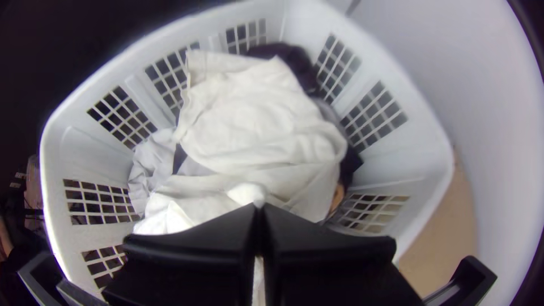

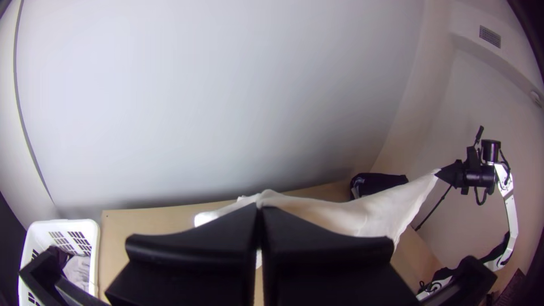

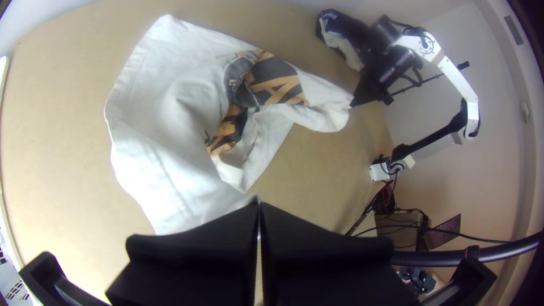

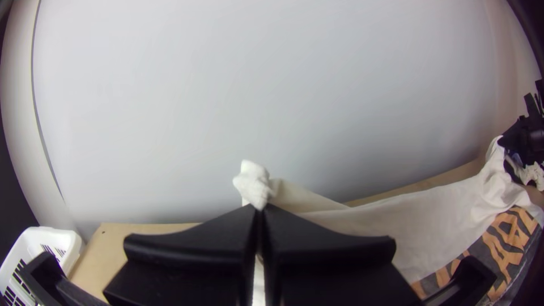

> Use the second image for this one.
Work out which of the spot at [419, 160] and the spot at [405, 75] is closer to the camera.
the spot at [405, 75]
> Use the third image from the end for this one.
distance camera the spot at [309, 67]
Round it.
24 inches
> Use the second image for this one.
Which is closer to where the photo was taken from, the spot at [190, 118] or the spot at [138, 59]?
the spot at [138, 59]
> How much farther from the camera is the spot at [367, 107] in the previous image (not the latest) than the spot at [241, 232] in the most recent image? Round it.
23 inches
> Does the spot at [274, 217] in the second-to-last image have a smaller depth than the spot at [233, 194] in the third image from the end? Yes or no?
yes
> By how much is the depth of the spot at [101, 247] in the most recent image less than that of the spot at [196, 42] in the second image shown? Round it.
10 inches
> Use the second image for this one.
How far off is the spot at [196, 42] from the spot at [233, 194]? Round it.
24 inches
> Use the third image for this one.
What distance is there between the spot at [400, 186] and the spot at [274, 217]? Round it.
68 inches
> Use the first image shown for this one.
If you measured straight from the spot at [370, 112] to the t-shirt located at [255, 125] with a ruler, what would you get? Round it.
8 inches
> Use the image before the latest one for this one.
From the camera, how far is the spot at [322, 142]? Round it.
18 inches
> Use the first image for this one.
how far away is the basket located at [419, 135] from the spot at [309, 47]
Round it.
10 inches
